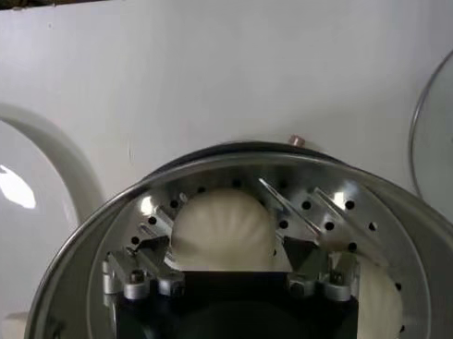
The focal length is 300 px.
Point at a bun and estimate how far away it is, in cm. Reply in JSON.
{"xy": [221, 228], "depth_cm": 22.7}
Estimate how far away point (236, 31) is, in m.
0.36
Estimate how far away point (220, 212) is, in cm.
23.1
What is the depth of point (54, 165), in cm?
36.9
